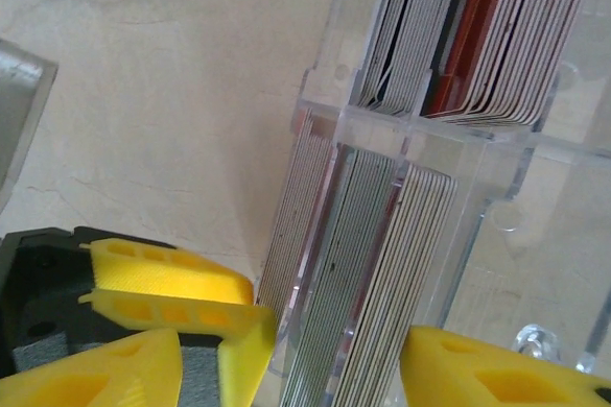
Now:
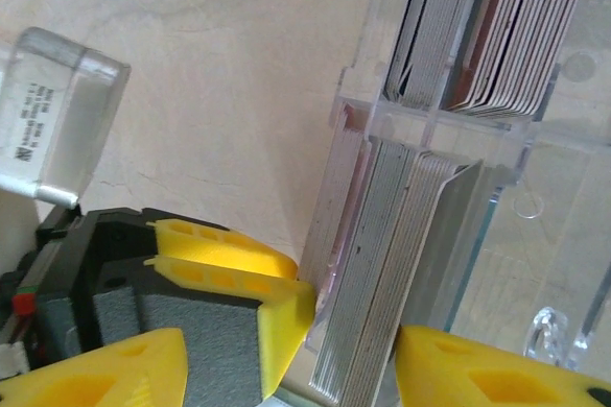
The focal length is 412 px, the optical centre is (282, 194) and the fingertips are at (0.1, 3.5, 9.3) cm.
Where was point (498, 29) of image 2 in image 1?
[497, 32]
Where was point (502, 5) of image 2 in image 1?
[500, 6]
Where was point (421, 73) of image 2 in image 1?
[402, 76]
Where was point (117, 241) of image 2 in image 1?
[44, 269]
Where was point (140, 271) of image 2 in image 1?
[74, 312]
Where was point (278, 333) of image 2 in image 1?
[240, 371]
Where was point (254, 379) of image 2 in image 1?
out of view
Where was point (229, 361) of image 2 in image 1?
out of view
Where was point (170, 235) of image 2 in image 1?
[109, 259]
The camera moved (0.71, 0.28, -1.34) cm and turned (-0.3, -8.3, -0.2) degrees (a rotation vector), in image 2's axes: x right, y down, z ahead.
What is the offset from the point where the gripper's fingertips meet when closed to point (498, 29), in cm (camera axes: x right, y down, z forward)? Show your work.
Same point in image 1: (497, 32)
Lens distortion: small
With the camera's turn undone = (497, 32) rotated by (0.3, 8.3, 0.2) degrees = (581, 15)
Parallax in x = 581 - 498 = 83 px
Pixels from centre = 581 - 282 = 299 px
Depth = (focal length * move right - pixels from centre * move ahead) / parallax = (412 * 0.71 - 299 * (-1.34)) / 83 = (292.52 - (-400.66)) / 83 = 693.18 / 83 = 8.4 cm
Right of the camera = (x - centre x) * depth / focal length = (498 - 282) * 8.4 / 412 = 4.4 cm
Down from the camera = (y - centre y) * depth / focal length = (29 - 194) * 8.4 / 412 = -3.4 cm
From the fingertips = (right, down, depth) - fingertips = (4.4, -3.4, 8.4) - (0.1, 3.5, 9.3) = (4.3, -6.9, -0.9) cm
Between the fingers? no
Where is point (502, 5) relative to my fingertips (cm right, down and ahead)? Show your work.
Same point in image 1: (500, 6)
Lens distortion: small
With the camera's turn undone = (500, 6) rotated by (0.3, 8.3, 0.2) degrees = (585, -14)
Parallax in x = 585 - 502 = 83 px
Pixels from centre = 585 - 282 = 303 px
Depth = (focal length * move right - pixels from centre * move ahead) / parallax = (412 * 0.71 - 303 * (-1.34)) / 83 = (292.52 - (-406.02)) / 83 = 698.54 / 83 = 8.4 cm
Right of the camera = (x - centre x) * depth / focal length = (502 - 282) * 8.4 / 412 = 4.5 cm
Down from the camera = (y - centre y) * depth / focal length = (5 - 194) * 8.4 / 412 = -3.9 cm
From the fingertips = (right, down, depth) - fingertips = (4.5, -3.9, 8.4) - (0.1, 3.5, 9.3) = (4.4, -7.4, -0.9) cm
Between the fingers? no
